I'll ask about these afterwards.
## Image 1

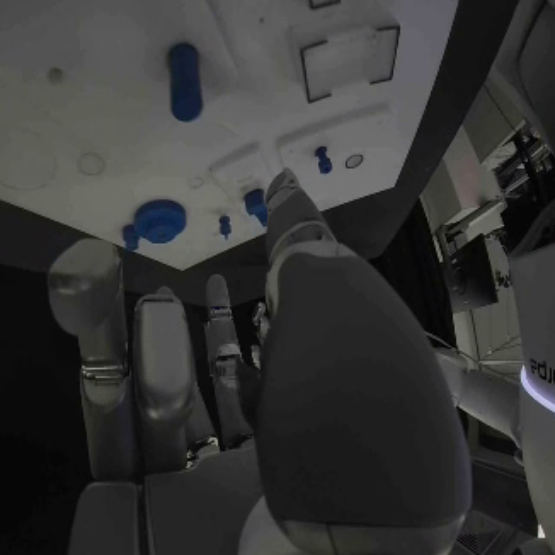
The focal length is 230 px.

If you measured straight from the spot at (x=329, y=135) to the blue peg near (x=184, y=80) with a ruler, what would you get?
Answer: 14.8 centimeters
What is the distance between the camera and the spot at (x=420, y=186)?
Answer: 35.9 centimeters
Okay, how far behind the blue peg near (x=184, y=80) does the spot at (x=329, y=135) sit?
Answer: 11.0 centimeters
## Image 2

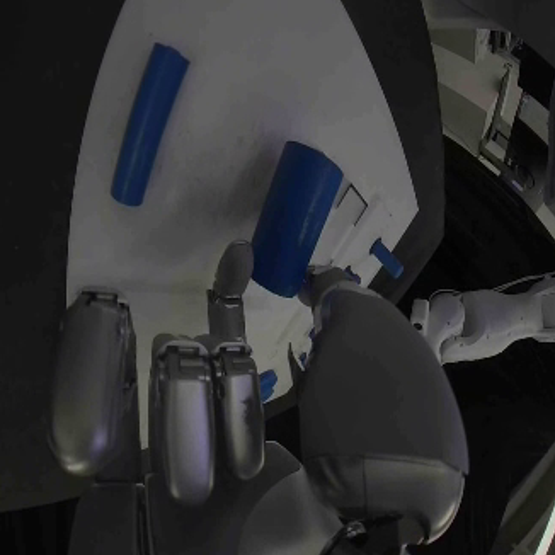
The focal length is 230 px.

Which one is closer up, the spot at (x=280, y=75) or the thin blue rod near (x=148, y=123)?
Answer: the thin blue rod near (x=148, y=123)
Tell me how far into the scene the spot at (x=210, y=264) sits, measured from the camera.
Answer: 14.6 centimeters
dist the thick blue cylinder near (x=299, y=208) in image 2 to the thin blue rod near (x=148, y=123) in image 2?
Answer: 7.4 centimeters
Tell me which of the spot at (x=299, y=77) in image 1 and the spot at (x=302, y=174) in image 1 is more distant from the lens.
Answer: the spot at (x=302, y=174) in image 1
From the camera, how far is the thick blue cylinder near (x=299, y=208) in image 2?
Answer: 11.3 centimeters
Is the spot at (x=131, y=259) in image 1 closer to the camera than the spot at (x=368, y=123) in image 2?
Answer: no
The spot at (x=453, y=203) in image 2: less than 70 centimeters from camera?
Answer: no
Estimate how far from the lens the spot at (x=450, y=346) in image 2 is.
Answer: 38.0 centimeters
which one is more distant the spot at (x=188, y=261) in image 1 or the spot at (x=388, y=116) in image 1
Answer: the spot at (x=188, y=261) in image 1
